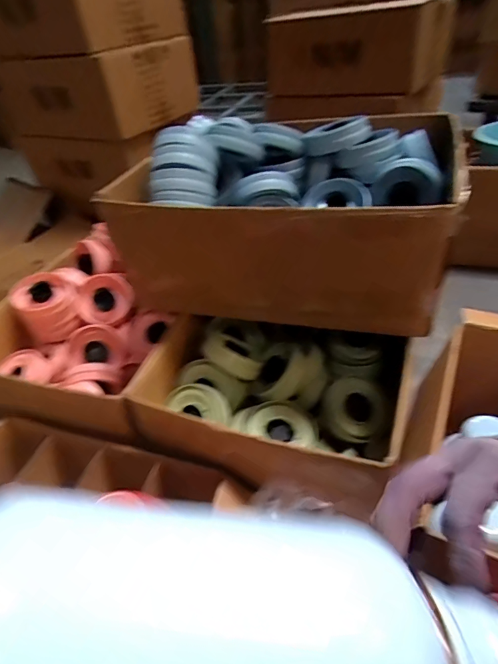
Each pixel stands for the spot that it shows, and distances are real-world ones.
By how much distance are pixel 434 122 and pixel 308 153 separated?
0.923ft

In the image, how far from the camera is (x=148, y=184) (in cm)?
78.1

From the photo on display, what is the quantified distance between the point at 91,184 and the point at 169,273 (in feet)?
3.264

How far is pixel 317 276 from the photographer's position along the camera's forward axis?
0.674m

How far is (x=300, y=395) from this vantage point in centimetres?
85.4

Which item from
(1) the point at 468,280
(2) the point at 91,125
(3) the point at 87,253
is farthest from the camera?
(2) the point at 91,125

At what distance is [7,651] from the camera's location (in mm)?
149

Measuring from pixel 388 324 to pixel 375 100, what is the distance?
1.349 m

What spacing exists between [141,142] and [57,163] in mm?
439

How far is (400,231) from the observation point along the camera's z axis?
1.914 ft

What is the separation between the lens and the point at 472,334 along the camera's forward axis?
30.19 inches

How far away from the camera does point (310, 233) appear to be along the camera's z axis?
0.620 meters

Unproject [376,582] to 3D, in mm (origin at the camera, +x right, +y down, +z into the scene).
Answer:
(61, 121, 193)

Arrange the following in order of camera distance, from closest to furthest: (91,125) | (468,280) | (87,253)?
(87,253)
(468,280)
(91,125)

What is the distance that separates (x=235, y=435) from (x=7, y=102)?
1.783 m

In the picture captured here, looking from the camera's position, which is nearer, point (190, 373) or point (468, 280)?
point (190, 373)

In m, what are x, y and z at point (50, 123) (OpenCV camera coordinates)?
(-0.798, -0.838, 1.604)

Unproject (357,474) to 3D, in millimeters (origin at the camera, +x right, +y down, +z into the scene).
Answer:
(155, 203, 570)

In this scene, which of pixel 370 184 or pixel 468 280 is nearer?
pixel 370 184

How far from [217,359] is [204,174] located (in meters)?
0.375

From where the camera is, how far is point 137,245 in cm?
77.4

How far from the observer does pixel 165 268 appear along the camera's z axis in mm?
795

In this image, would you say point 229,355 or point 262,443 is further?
point 229,355
